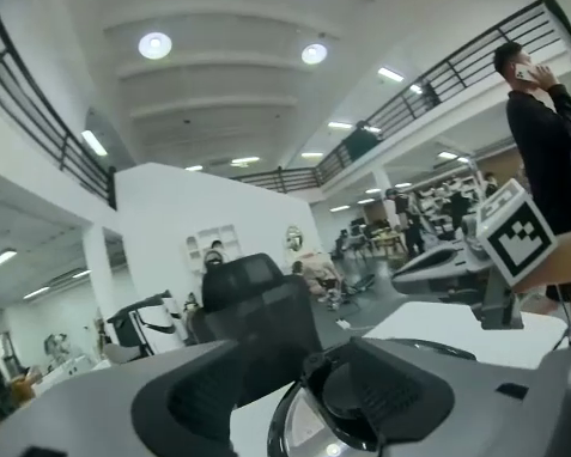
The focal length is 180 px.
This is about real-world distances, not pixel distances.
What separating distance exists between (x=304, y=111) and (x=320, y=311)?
816.9 centimetres

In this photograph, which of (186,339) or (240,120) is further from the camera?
(240,120)

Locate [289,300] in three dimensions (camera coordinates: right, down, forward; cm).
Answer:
(1.4, 33.1, 78.8)

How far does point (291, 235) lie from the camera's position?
15.740 ft

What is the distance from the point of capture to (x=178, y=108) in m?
5.405

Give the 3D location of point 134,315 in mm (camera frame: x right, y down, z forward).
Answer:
(-1953, 1043, 1799)

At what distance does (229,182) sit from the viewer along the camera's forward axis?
14.389 ft

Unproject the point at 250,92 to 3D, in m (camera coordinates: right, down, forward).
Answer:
(-1.374, -5.270, 6.268)

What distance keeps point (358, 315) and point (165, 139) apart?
8524 mm

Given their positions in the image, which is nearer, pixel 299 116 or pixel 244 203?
pixel 244 203

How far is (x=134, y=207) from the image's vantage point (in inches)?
132.41

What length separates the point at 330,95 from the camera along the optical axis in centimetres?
641.2

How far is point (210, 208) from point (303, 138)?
6.648 metres

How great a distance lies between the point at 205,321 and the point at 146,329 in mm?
2067

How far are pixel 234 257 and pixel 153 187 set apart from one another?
2.424 metres

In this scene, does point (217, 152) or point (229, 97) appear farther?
point (217, 152)

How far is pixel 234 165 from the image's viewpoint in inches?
388.91

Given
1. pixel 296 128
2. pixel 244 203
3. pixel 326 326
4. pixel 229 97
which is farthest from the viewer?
pixel 296 128

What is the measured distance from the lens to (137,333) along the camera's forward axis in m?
1.736

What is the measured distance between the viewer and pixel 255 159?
10.321 m

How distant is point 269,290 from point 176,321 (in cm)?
291.4

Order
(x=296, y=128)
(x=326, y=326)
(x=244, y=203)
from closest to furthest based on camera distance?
1. (x=326, y=326)
2. (x=244, y=203)
3. (x=296, y=128)

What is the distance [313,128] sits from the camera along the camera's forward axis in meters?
8.006
